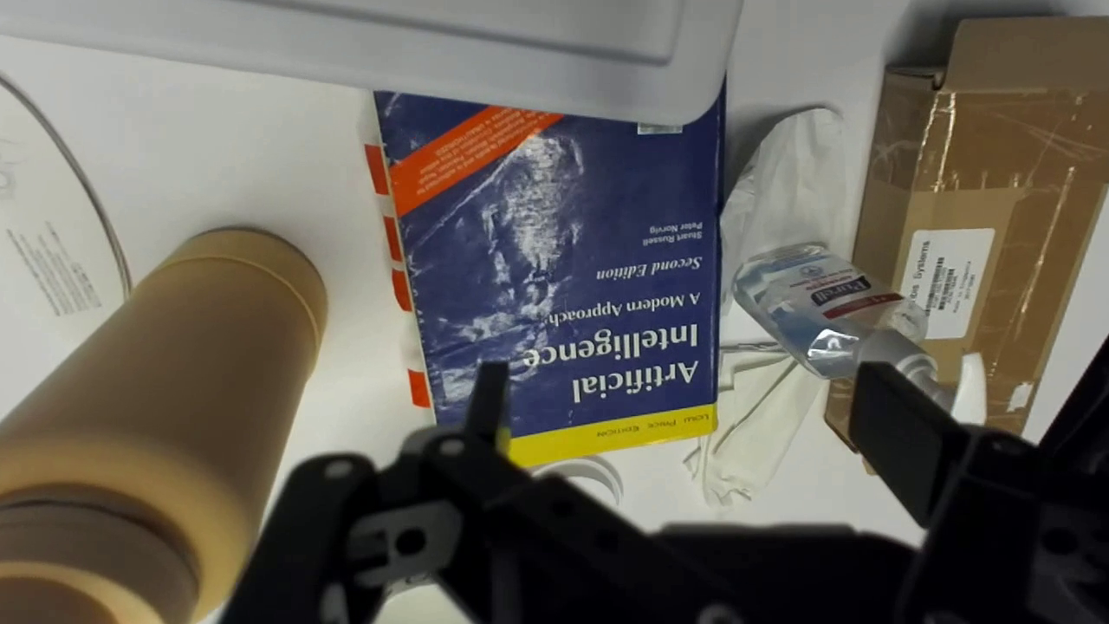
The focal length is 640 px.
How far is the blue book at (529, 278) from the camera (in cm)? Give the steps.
Real size ~ 18.2 cm
Edge pixels: (408, 277), (718, 282)
Size in pixels = sqrt((718 - 408)**2 + (282 - 277)**2) = 310 px
Depth = focal length * real size / size in pixels = 640 * 18.2 / 310 = 37.6 cm
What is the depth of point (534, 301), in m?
0.364
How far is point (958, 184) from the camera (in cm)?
37.8
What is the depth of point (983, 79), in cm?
35.3
